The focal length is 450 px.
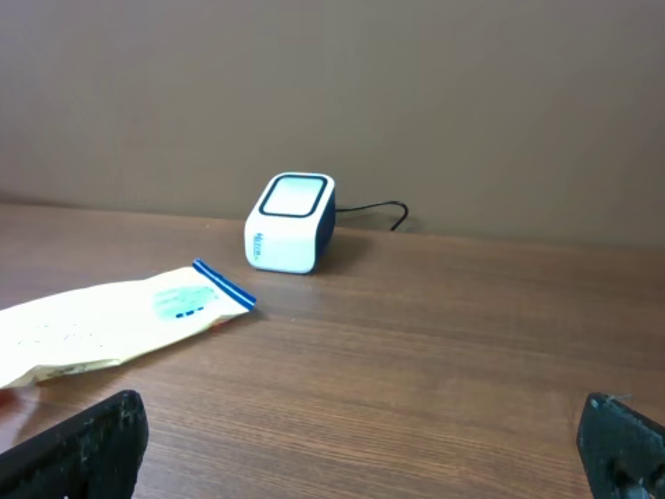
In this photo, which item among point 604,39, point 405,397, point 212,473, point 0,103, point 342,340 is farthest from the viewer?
point 0,103

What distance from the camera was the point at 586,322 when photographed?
41.4 centimetres

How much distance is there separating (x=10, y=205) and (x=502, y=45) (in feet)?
2.745

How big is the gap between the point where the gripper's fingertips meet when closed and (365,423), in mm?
248

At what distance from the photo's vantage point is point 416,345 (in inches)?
15.80

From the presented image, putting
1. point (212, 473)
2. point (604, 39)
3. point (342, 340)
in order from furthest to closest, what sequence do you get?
1. point (604, 39)
2. point (342, 340)
3. point (212, 473)

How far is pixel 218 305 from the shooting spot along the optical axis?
44.6cm

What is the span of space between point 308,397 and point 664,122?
1.616 ft

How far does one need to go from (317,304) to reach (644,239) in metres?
0.426

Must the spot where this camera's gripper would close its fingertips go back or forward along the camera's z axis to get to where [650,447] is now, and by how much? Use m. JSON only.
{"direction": "back", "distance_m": 0.026}

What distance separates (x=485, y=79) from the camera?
52.3 cm

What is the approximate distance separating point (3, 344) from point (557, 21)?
0.609 metres

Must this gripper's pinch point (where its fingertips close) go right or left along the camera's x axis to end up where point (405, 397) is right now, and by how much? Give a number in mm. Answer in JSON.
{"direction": "right", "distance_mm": 51}

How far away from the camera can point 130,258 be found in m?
0.598

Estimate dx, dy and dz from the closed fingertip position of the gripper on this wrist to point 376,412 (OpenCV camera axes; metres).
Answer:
(0.027, 0.087, 0.239)

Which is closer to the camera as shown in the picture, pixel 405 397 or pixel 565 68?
pixel 405 397

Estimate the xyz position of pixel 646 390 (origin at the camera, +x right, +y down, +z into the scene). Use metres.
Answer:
(0.245, 0.110, 0.332)

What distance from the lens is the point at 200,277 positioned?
492 millimetres

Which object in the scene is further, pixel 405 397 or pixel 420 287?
pixel 420 287

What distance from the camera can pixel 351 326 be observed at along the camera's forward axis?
0.434 metres

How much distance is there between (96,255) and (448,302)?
46.0cm

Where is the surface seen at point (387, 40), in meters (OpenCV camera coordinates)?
(0.067, -0.252, 0.538)

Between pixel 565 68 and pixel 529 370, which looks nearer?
pixel 529 370

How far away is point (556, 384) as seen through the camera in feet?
1.132

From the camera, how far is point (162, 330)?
0.416 m

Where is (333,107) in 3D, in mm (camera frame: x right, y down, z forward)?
(2, -187, 594)

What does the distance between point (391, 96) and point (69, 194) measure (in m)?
0.580
